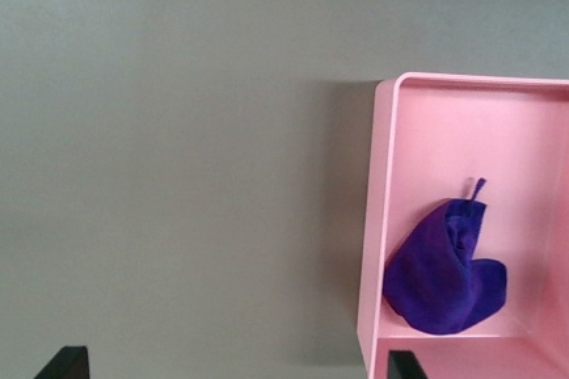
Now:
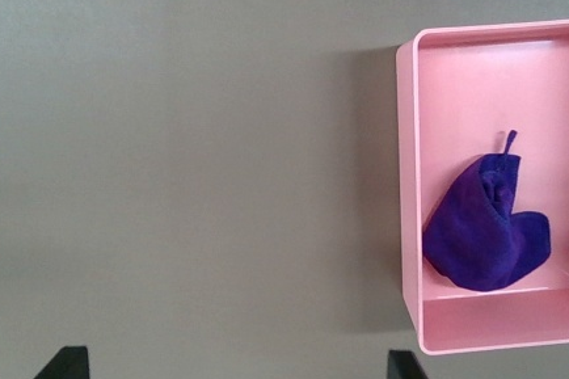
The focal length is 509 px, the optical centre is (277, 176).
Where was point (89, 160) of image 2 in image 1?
[46, 163]
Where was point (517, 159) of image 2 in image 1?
[482, 207]
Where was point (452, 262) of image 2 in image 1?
[410, 303]
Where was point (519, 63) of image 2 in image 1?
[495, 112]
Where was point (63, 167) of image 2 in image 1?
[17, 167]
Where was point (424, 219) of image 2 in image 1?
[386, 257]
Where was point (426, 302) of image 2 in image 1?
[380, 339]
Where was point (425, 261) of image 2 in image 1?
[383, 299]
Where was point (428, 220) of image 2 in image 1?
[389, 259]
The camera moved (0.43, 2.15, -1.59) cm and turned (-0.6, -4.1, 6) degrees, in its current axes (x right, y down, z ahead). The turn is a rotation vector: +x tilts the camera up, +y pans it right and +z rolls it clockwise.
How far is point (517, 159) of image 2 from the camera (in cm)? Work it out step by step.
Same point in image 1: (482, 207)
Lens distortion: small
Without the rotation = (482, 207) rotated by (0.6, 4.1, -6) degrees = (527, 178)
Disparity in y = 178 - 159 = 19 px
Pixels from centre = 178 - 176 = 2 px
Depth = (focal length * move down - pixels from centre * move ahead) / disparity = (509 * 2.15 - 2 * (-1.59)) / 19 = (1094.35 - (-3.18)) / 19 = 1097.53 / 19 = 57.8 cm
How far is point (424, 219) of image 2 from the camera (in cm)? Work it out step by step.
Same point in image 1: (386, 257)
Lens distortion: small
Without the rotation = (386, 257) rotated by (0.6, 4.1, -6) degrees = (432, 239)
Disparity in y = 239 - 219 = 20 px
Pixels from centre = 239 - 176 = 63 px
Depth = (focal length * move down - pixels from centre * move ahead) / disparity = (509 * 2.15 - 63 * (-1.59)) / 20 = (1094.35 - (-100.17)) / 20 = 1194.52 / 20 = 59.7 cm
